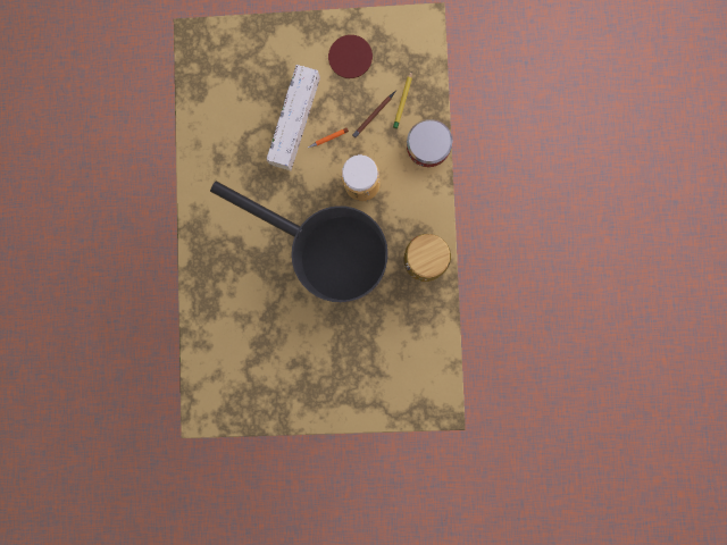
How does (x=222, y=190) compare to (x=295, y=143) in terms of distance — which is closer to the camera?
(x=222, y=190)

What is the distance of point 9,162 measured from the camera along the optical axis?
1873 mm

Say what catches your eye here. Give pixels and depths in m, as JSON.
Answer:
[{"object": "can", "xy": [428, 143], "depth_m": 1.126}, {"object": "coaster", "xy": [350, 56], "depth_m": 1.175}, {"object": "box", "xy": [293, 117], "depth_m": 1.136}, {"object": "jar", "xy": [360, 177], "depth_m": 1.058}]

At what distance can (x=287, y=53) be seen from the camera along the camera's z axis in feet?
3.889

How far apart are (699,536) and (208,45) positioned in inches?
71.25

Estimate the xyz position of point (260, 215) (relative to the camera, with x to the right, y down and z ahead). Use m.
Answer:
(-0.180, -0.101, 1.059)

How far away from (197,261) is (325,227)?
0.257 m

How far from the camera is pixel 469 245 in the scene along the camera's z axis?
5.882 ft

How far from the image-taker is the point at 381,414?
113.3 cm

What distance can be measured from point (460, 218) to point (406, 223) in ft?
2.235

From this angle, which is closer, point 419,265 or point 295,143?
point 419,265

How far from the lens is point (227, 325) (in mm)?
1157

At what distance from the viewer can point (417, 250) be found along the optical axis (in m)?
1.048

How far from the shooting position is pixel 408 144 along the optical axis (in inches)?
44.46

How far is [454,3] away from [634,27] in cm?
54.1

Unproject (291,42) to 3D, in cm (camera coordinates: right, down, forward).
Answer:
(-14.2, -45.1, 118.6)

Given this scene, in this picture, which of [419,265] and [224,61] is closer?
[419,265]

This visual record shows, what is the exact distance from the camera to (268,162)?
1157 millimetres
